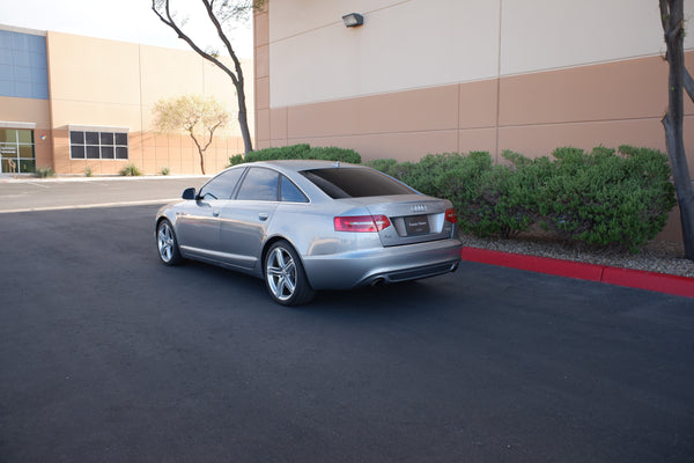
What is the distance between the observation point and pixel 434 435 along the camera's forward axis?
3199 mm

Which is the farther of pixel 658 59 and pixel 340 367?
pixel 658 59

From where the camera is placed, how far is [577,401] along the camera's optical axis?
365 centimetres

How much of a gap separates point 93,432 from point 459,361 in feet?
8.42

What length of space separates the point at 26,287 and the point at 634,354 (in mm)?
6529

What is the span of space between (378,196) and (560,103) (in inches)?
221

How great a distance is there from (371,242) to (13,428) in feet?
10.5

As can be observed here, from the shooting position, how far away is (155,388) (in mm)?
3863

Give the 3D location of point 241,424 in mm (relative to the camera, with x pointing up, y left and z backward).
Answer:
(-1128, 620, -3342)

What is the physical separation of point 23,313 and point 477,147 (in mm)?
8447

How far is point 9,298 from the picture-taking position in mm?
6305

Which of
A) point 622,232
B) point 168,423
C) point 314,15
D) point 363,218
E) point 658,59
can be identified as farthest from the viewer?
point 314,15

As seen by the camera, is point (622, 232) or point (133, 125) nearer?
point (622, 232)

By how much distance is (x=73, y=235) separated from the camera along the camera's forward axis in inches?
443

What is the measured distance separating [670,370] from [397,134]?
945 centimetres

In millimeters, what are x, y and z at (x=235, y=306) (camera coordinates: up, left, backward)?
(-787, 1177, -6020)

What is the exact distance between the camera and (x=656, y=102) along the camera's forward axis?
892 centimetres

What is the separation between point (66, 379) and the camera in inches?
158

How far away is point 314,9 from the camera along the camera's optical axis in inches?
591

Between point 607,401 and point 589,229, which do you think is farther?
point 589,229

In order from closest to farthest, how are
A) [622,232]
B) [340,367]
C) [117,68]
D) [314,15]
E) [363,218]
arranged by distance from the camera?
[340,367] < [363,218] < [622,232] < [314,15] < [117,68]

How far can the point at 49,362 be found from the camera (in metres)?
4.32

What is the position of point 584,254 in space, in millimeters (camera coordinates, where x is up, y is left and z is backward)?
(-309, -3261, -7828)
